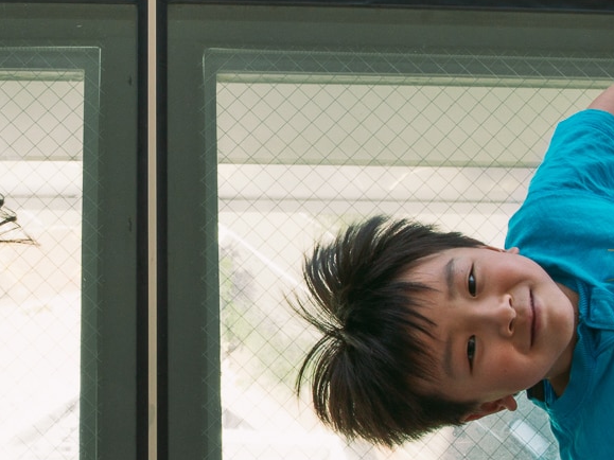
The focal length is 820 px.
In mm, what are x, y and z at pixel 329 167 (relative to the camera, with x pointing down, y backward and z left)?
(-58, -788, -19)

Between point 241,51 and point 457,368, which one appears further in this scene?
point 241,51

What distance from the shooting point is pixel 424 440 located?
0.74m

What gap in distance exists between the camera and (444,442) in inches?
29.5

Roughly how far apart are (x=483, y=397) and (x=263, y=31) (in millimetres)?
377

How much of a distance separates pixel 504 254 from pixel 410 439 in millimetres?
173

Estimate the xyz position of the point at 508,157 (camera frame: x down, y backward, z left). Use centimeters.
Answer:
(-7, -82, -19)

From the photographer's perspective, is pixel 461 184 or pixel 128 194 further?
pixel 461 184

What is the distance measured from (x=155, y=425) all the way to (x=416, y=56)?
424 millimetres

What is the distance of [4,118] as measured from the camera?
0.73 metres

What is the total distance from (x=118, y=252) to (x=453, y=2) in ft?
1.30

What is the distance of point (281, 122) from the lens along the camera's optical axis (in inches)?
30.7

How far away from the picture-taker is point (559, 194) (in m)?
0.72

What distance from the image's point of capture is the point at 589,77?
2.76ft

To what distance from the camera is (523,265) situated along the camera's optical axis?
2.07ft

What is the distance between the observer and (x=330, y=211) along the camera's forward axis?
779mm

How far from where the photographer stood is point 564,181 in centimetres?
73

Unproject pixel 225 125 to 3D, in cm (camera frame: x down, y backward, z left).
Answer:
(-9, -74, 8)

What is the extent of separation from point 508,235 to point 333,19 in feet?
0.84

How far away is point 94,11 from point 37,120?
0.37 feet
